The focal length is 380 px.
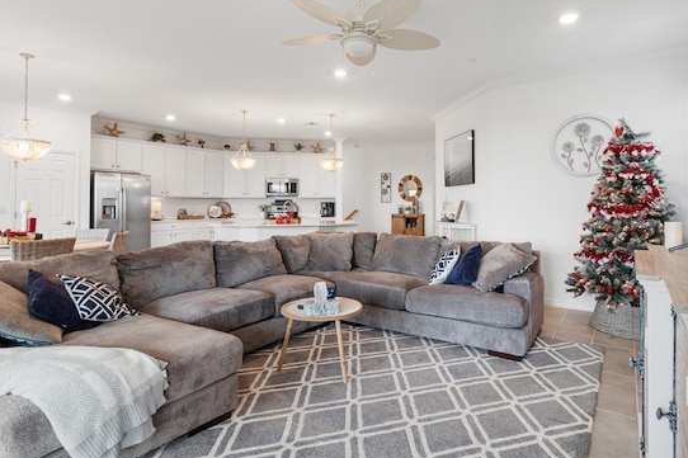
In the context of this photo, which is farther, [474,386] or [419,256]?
[419,256]

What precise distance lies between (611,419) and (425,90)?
410cm

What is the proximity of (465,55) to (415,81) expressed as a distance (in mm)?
932

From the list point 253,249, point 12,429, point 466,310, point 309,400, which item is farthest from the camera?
point 253,249

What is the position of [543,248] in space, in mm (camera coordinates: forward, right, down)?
(4317, 2327, 217)

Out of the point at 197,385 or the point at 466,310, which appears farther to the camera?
the point at 466,310

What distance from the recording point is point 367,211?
33.0ft

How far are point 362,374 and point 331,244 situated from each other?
200 centimetres

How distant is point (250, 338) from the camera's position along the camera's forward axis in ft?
10.2

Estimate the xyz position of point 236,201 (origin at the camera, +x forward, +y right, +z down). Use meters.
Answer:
(8.77, -2.41, -0.65)

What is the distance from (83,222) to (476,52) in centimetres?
618

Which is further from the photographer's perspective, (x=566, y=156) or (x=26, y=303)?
(x=566, y=156)

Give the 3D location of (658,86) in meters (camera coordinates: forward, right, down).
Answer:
(3.63, 3.16, -1.43)

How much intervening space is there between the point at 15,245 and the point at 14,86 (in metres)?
2.77

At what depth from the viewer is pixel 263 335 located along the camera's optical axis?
3194mm

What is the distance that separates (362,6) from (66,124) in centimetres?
540

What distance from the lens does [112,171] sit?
6530mm

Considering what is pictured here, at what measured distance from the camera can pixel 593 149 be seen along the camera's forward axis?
3963 mm

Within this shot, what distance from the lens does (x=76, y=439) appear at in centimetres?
154

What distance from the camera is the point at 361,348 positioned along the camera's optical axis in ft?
10.6

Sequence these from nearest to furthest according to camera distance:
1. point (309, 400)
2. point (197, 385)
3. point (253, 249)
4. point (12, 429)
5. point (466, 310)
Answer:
point (12, 429) → point (197, 385) → point (309, 400) → point (466, 310) → point (253, 249)

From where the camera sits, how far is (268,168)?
858 centimetres

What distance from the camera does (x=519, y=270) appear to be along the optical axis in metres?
3.13
